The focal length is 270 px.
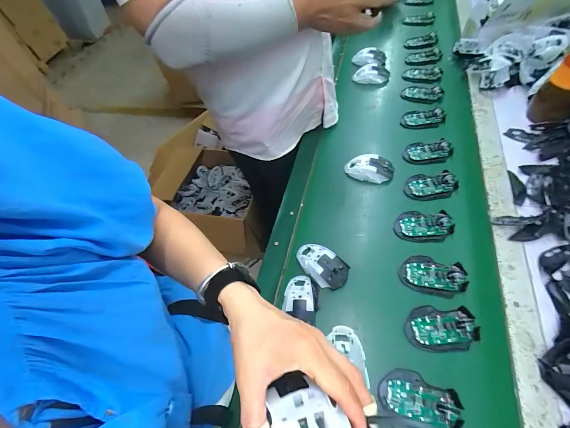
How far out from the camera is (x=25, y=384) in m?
0.147

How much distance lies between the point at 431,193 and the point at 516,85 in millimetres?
475

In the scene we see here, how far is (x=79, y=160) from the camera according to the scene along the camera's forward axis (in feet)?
0.706

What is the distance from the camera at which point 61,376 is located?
163 millimetres

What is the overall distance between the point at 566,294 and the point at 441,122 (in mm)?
485

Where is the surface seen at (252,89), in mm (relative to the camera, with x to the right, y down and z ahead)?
(-71, -268, 589)

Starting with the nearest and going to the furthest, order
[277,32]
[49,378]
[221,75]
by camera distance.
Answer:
[49,378] < [277,32] < [221,75]

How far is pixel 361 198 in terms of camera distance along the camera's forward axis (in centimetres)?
66.0

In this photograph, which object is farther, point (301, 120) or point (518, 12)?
point (518, 12)

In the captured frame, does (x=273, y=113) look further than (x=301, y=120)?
No

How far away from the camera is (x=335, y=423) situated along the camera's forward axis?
0.202 m

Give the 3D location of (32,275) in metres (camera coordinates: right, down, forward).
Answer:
(-0.149, 0.036, 0.161)

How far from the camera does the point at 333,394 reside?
0.213m

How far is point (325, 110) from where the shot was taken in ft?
2.504

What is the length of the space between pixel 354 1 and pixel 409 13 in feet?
2.815

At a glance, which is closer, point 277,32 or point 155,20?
point 155,20

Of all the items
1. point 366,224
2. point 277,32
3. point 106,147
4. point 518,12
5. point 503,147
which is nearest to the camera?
point 106,147

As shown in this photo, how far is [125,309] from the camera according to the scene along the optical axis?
0.212 metres

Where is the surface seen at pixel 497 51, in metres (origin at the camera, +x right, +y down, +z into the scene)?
(0.630, -0.481, 0.811)

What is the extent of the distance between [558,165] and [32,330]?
903 millimetres

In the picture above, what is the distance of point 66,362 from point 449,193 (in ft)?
2.285

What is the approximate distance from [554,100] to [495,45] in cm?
26.9

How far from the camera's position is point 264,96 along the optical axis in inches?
23.95
